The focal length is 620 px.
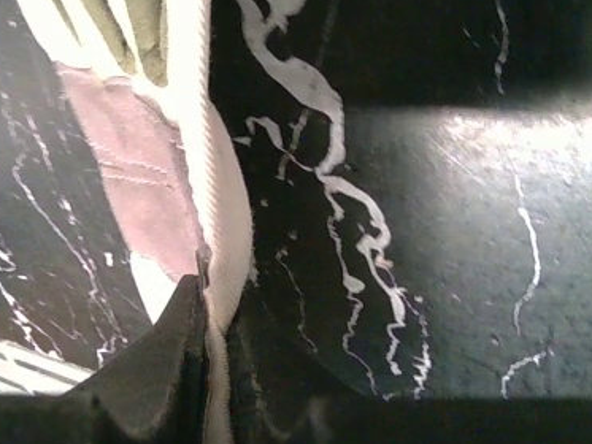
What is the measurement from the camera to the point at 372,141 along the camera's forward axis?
0.172m

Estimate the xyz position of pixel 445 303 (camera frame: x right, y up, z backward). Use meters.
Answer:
(0.045, -0.025, -0.195)

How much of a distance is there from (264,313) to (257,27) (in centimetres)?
8.6

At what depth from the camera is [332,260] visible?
0.206 meters

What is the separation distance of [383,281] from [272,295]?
0.153ft

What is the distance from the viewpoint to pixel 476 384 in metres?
0.210

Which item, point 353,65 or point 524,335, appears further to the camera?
point 524,335

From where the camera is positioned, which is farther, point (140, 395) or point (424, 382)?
point (424, 382)

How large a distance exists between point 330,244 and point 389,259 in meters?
0.019

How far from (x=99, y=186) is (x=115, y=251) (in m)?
0.035

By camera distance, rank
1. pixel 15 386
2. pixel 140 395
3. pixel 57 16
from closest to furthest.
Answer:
pixel 140 395
pixel 57 16
pixel 15 386

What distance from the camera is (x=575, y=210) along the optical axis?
0.159 metres

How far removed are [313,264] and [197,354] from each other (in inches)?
4.61

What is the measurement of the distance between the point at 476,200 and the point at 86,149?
14.1 cm

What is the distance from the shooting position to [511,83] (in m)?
0.147

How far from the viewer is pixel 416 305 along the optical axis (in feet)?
0.660

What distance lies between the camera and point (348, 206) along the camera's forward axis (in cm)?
19.0

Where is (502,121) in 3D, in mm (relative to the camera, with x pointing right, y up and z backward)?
(49, 24, -153)

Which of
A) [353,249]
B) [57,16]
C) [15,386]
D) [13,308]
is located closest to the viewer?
[57,16]

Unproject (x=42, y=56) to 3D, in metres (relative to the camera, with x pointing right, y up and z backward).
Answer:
(-0.089, 0.058, -0.209)

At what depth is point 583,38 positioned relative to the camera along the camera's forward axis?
0.444 feet

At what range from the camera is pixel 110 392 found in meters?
0.076
